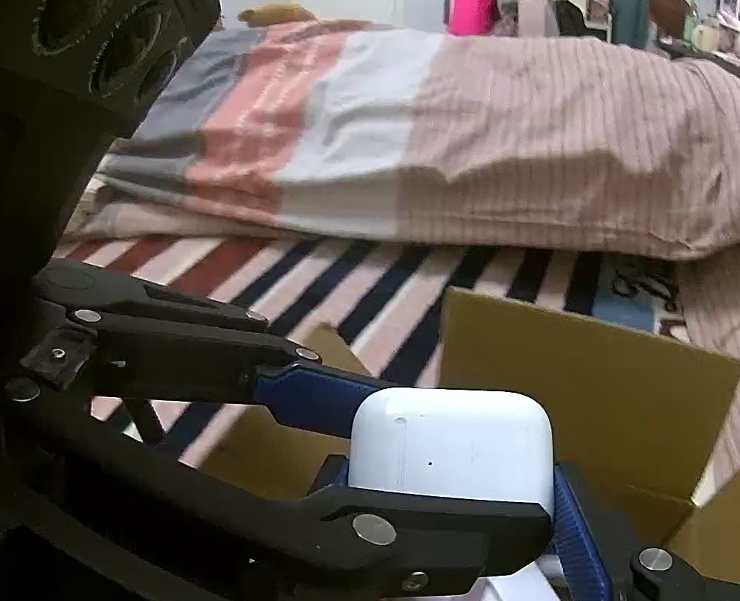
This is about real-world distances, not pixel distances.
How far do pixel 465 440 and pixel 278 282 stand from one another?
44.8 cm

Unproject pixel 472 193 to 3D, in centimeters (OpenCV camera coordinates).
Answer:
(10.5, -11.4, 46.9)

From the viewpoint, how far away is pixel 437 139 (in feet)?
1.586

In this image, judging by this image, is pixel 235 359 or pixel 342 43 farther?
pixel 342 43

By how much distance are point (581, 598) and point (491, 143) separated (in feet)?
1.514

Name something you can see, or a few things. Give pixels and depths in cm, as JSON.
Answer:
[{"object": "case", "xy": [454, 451], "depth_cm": 10.2}, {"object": "box", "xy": [595, 379], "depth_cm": 16.7}]

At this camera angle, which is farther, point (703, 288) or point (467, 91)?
point (467, 91)

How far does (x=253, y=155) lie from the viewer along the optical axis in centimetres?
58.4

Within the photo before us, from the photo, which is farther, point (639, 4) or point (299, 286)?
point (639, 4)

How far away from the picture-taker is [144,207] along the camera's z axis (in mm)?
644

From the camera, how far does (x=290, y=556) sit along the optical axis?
51mm

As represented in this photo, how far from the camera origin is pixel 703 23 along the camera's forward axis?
983 millimetres

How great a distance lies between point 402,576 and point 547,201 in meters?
0.436

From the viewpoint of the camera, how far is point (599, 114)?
1.323 ft

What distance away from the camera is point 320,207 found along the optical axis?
549 millimetres

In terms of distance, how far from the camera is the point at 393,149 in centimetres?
50.0

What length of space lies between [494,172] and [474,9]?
2260 mm

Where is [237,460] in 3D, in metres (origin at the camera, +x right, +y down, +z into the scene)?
(-0.048, 0.054, 0.149)
